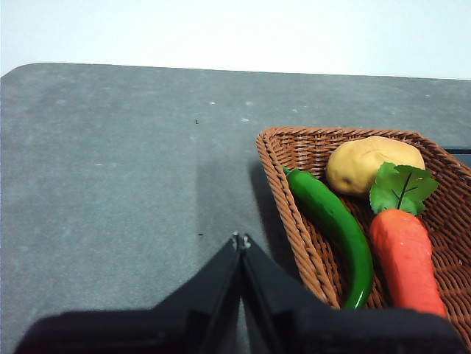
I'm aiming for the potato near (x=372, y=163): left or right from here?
Right.
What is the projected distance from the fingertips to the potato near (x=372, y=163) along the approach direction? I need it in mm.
182 millimetres.
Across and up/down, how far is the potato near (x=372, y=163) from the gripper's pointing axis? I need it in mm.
Right by 122 millimetres and down by 25 millimetres.
